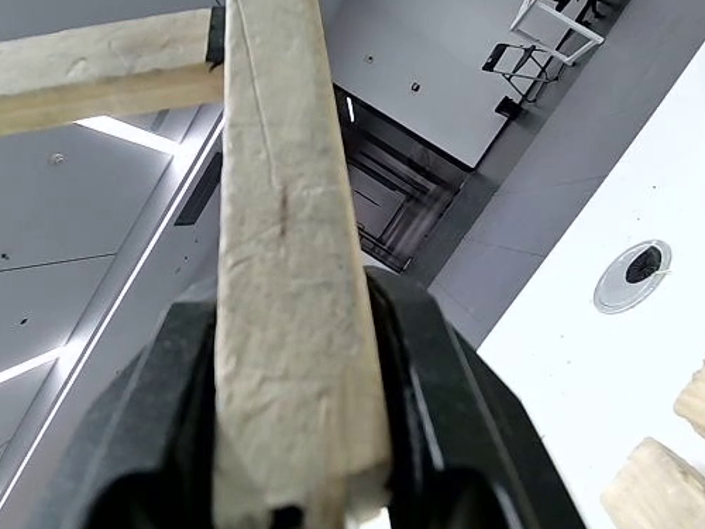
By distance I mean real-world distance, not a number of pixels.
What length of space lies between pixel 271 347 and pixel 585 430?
28.7 centimetres

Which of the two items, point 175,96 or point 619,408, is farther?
point 619,408

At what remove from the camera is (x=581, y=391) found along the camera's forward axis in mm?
307

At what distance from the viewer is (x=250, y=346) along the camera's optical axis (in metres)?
0.060

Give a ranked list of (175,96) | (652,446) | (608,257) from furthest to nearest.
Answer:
(608,257) → (652,446) → (175,96)

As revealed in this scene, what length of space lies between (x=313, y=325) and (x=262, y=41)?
0.198ft

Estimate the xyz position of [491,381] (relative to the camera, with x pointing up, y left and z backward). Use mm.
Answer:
(-17, -20, -61)

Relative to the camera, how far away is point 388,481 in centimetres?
6.0

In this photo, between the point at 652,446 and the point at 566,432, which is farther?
the point at 566,432

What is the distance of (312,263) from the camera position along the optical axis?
2.54 inches

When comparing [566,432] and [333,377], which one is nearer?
[333,377]

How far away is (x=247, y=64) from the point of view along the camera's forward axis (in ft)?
0.272

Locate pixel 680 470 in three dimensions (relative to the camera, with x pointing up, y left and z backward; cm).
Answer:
(-9.1, -14.4, -19.4)

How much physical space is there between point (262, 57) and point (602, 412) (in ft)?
0.961

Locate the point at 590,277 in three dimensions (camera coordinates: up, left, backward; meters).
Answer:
(-0.012, -0.217, -0.403)

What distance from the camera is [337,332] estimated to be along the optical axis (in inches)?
2.41

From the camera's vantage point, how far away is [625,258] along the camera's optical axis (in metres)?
0.366

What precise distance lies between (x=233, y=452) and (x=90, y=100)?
0.378 ft

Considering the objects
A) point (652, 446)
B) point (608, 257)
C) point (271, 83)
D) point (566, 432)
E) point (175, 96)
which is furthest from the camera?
point (608, 257)

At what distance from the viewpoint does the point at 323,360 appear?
60mm

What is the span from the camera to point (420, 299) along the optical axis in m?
0.069

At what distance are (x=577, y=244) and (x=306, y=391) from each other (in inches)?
19.08

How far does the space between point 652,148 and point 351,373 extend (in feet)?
1.708
